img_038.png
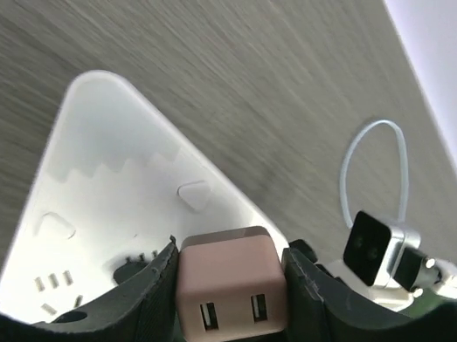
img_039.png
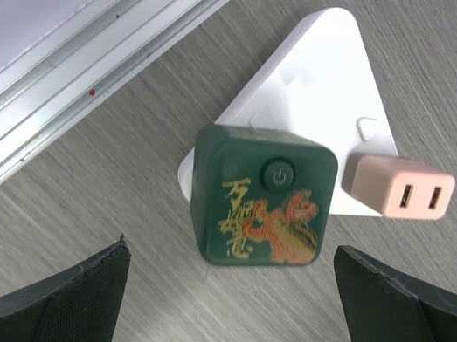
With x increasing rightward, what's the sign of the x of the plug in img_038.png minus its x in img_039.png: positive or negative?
Negative
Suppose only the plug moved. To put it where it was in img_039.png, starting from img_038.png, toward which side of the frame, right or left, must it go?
Right
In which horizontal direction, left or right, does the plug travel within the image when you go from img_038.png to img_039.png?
Right
